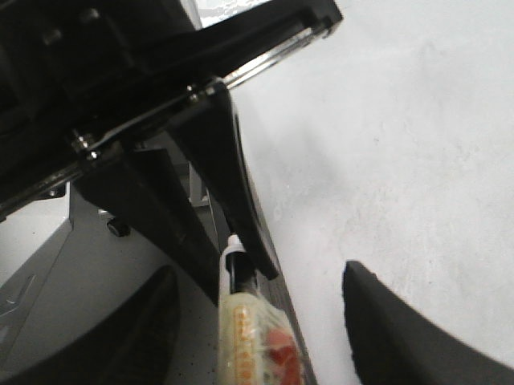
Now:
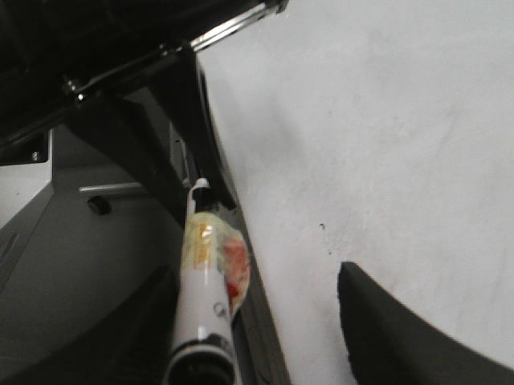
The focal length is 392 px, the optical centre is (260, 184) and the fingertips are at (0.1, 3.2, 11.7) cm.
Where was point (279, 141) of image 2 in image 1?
[317, 172]
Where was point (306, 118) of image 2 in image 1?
[347, 146]
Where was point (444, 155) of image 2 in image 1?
out of view
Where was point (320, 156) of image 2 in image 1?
[367, 191]
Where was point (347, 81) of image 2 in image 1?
[396, 103]
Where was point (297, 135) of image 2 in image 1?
[338, 165]
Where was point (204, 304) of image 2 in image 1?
out of view
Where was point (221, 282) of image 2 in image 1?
out of view
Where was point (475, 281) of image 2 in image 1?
out of view
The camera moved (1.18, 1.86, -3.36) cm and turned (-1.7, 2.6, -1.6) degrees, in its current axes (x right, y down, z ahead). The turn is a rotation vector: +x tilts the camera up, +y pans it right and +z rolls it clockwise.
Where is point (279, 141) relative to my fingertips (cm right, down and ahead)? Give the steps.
Same point in image 1: (317, 172)
Lens distortion: small
Without the rotation = (317, 172) rotated by (1.7, -2.6, 1.6) degrees = (299, 162)
Parallax in y = 162 - 141 = 21 px
Pixels from centre = 162 - 184 = -22 px
Depth = (focal length * move down - pixels from centre * move ahead) / parallax = (392 * 1.86 - (-22) * (-3.36)) / 21 = (729.12 - 73.92) / 21 = 655.2 / 21 = 31.2 cm
Right of the camera = (x - centre x) * depth / focal length = (279 - 260) * 31.2 / 392 = 1.5 cm
Down from the camera = (y - centre y) * depth / focal length = (141 - 184) * 31.2 / 392 = -3.4 cm
From the fingertips = (right, down, depth) - fingertips = (1.5, -3.4, 31.2) - (0.1, 3.2, 11.7) = (1.4, -6.6, 19.5) cm
Is that point where the fingertips would close? no
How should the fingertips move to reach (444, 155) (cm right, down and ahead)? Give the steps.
Same point in image 1: out of view, so can't triangulate
Depth by eye: about 22.7 cm
Right of the camera = (x - centre x) * depth / focal length = (444 - 260) * 22.7 / 392 = 10.7 cm
Down from the camera = (y - centre y) * depth / focal length = (155 - 184) * 22.7 / 392 = -1.7 cm
From the fingertips = (right, down, depth) - fingertips = (10.7, -1.7, 22.7) - (0.1, 3.2, 11.7) = (10.6, -4.9, 11.0) cm
Is that point where the fingertips would close? no
